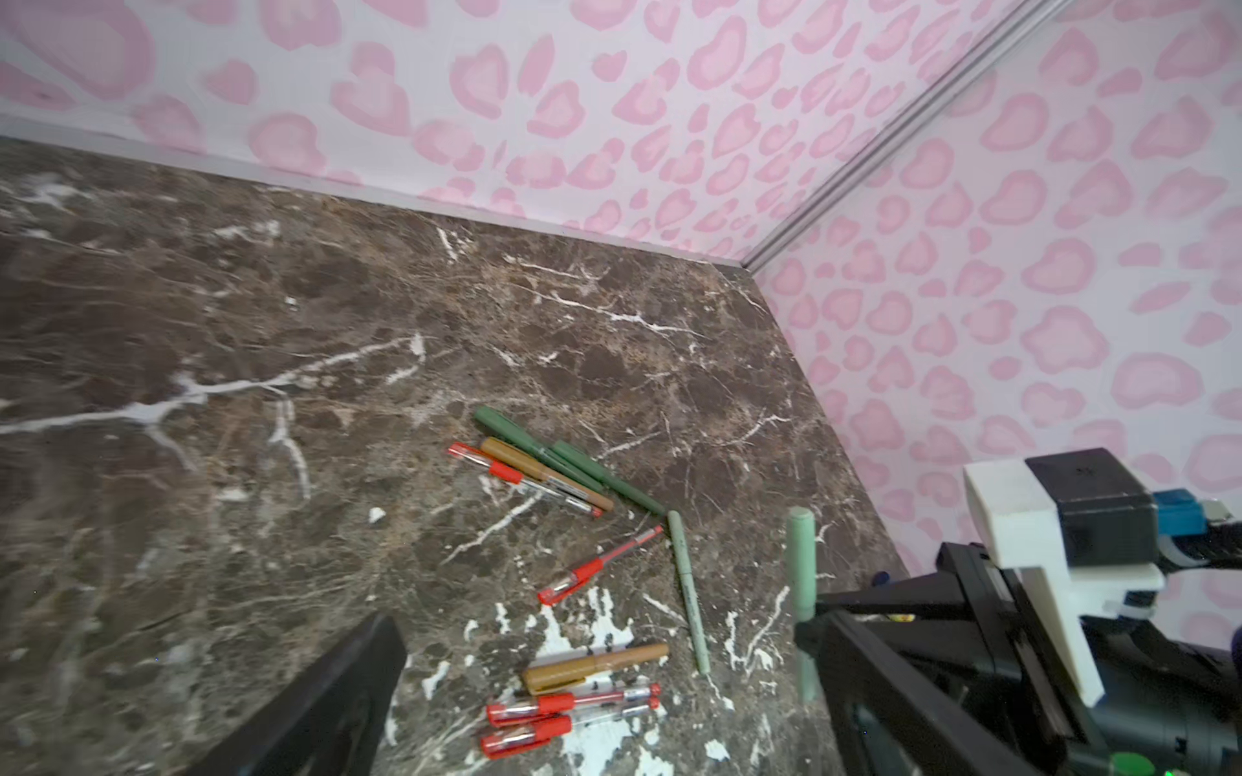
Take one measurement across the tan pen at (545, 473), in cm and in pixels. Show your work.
True size ≈ 13.5 cm
Edges: (483, 442), (612, 506)
Apparent size = √((612 - 483)² + (506 - 442)²) = 144 px
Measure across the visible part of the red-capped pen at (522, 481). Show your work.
True size ≈ 14.8 cm
Edges: (450, 447), (597, 517)
Apparent size = √((597 - 450)² + (517 - 447)²) = 163 px
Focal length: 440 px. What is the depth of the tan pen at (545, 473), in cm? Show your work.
Depth = focal length × true size / apparent size = 440 × 13.5 / 144 = 41.2 cm
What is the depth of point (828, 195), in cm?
78.1
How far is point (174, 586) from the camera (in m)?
0.239
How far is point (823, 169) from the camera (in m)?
0.740
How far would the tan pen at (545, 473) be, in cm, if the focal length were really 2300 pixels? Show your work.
Depth = focal length × true size / apparent size = 2300 × 13.5 / 144 = 215.6 cm
